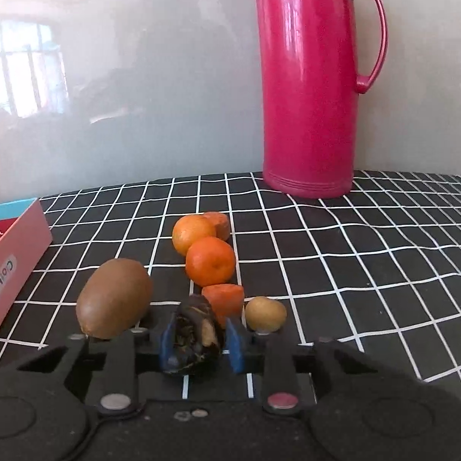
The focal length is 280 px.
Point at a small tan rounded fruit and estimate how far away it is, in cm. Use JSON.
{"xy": [265, 313], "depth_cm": 17.1}
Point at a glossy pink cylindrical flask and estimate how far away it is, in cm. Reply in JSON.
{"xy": [310, 94], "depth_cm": 27.2}
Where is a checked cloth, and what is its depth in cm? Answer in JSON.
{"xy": [378, 261], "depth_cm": 22.7}
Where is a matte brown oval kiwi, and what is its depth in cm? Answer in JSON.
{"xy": [114, 303], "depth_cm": 17.1}
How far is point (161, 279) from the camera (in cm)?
24.0
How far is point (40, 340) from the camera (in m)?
0.19
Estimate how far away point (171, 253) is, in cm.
26.9
